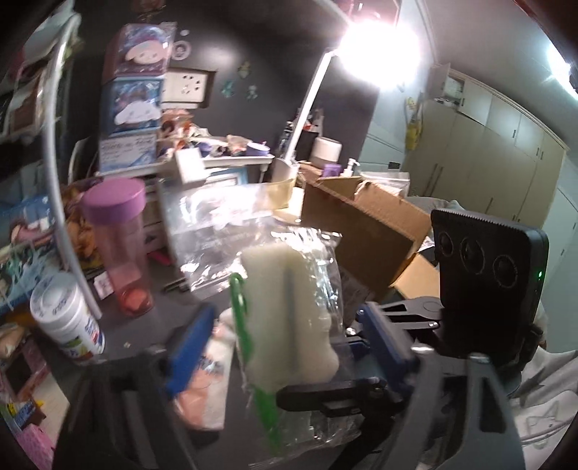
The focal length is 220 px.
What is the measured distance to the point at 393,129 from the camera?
1509 millimetres

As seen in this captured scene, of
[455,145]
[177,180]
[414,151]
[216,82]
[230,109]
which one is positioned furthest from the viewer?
[414,151]

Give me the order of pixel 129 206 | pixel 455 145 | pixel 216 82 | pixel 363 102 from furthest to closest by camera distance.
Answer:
1. pixel 455 145
2. pixel 363 102
3. pixel 216 82
4. pixel 129 206

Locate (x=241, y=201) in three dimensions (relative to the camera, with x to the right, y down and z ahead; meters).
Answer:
(-0.086, -0.079, 0.397)

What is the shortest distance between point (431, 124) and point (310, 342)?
9.530 ft

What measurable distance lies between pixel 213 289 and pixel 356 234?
0.217 metres

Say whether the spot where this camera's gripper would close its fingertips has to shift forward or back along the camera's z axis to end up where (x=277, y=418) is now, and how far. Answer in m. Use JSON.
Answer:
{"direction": "back", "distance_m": 0.030}

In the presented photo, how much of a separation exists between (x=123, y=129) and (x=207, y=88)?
0.952 feet

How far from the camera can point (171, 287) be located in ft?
0.967

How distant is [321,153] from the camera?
651mm

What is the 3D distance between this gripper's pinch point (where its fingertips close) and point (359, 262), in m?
0.152

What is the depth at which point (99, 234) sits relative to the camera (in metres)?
0.160

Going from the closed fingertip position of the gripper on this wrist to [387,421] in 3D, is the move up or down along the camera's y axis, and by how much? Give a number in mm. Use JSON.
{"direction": "down", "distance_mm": 47}

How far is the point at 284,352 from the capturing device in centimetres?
10.3

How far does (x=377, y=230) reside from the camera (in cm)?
22.3

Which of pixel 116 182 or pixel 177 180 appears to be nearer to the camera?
pixel 116 182

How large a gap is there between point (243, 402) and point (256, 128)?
638 millimetres

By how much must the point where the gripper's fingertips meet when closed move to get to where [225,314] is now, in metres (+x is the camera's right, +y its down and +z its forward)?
(-0.077, 0.052, 0.128)

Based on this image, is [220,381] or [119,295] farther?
[119,295]

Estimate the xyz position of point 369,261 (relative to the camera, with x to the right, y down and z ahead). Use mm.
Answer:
(95, 20, 244)

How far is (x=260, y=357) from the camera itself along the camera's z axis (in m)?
0.099

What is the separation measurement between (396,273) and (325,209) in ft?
0.370

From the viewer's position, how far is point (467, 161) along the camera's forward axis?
179.3cm

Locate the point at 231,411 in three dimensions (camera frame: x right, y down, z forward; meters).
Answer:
(-0.060, 0.177, 0.180)

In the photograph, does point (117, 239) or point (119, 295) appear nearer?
point (117, 239)

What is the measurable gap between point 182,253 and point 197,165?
0.130 metres

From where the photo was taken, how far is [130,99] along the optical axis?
0.654ft
